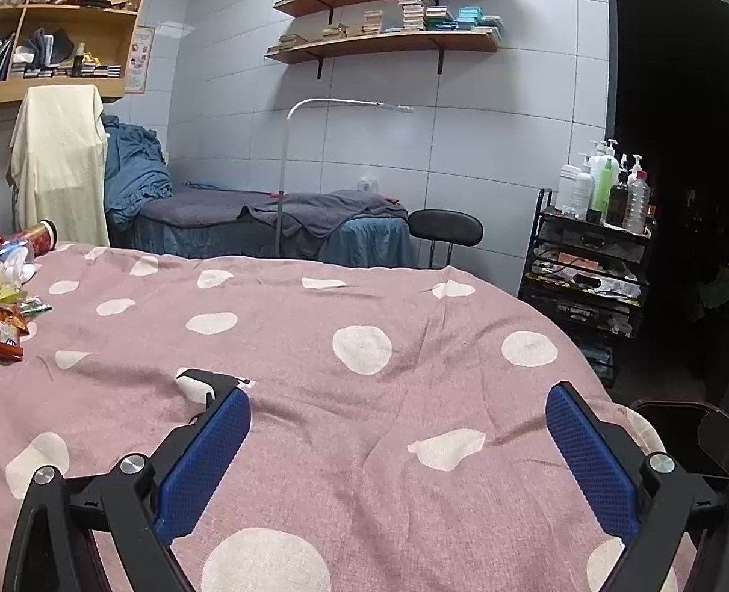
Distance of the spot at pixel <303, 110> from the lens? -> 72.2 in
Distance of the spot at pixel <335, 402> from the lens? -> 13.2 in
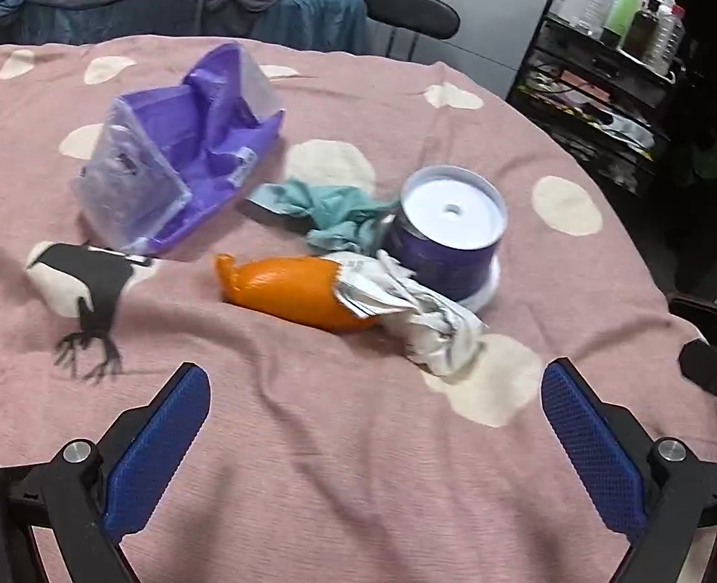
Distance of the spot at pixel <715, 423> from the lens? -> 6.7 in
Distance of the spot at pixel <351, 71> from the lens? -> 15.8 in
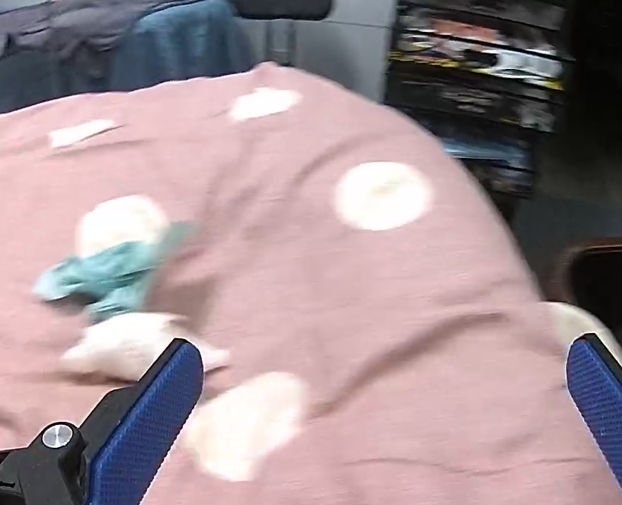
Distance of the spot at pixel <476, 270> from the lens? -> 9.8 in
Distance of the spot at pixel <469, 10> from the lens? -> 29.2 in
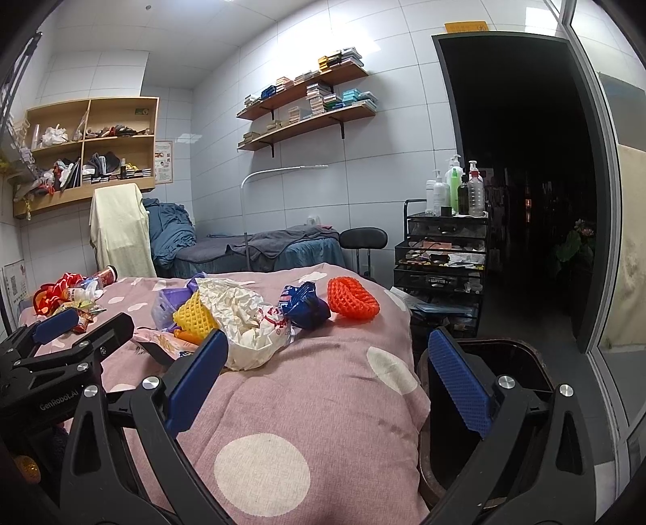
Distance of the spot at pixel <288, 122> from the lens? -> 62.5 in
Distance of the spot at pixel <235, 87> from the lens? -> 81.4 in
